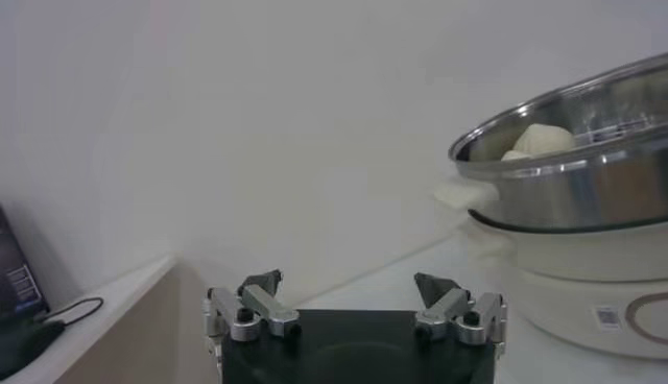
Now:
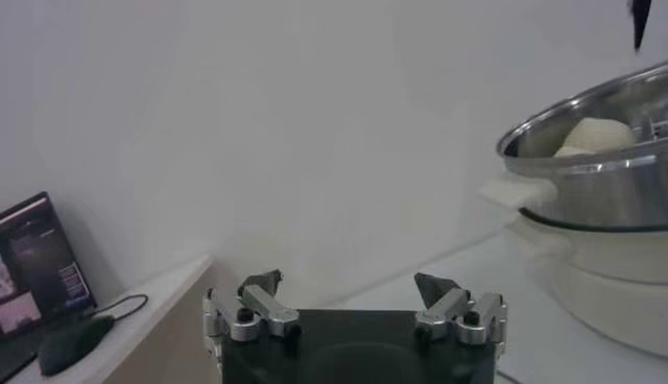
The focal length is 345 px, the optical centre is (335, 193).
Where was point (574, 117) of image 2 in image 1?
[522, 123]
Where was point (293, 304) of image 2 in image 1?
hidden
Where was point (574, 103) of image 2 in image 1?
[522, 111]
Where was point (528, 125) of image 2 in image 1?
[480, 131]
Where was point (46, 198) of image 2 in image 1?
out of view
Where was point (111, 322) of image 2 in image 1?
[61, 327]
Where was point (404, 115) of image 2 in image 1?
[368, 118]
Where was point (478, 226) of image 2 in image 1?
[439, 228]
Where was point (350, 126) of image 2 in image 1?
[314, 128]
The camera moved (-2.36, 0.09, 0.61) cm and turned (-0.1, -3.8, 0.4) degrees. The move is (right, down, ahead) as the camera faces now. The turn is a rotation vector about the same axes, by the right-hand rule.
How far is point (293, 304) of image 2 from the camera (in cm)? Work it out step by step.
In image 1: hidden, so can't triangulate
Depth ~ 71.6 cm
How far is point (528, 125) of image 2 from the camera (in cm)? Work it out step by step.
In image 1: (480, 131)
Lens distortion: small
Without the rotation = (480, 131) rotated by (0.1, 3.8, -0.4) degrees = (507, 127)
Disparity in x = 507 - 528 = -21 px
Pixels from centre = 507 - 335 = 172 px
Depth = (focal length * move right - pixels from centre * move ahead) / disparity = (345 * (-2.36) - 172 * 0.61) / (-21) = (-814.2 - 104.92) / (-21) = -919.12 / (-21) = 43.8 cm
